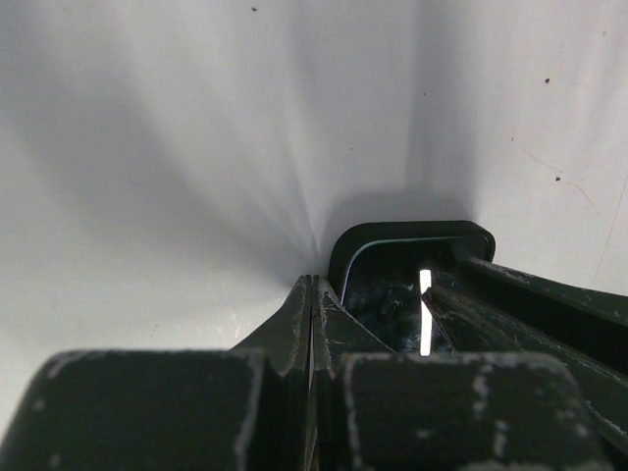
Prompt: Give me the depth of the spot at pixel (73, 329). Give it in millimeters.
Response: 125 millimeters

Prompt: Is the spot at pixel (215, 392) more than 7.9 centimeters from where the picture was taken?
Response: No

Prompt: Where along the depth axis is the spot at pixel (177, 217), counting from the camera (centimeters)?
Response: 12.0 centimeters

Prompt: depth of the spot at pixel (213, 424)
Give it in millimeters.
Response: 31 millimeters

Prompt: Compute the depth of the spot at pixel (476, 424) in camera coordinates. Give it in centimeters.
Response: 3.0 centimeters

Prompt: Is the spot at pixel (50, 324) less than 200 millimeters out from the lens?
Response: Yes

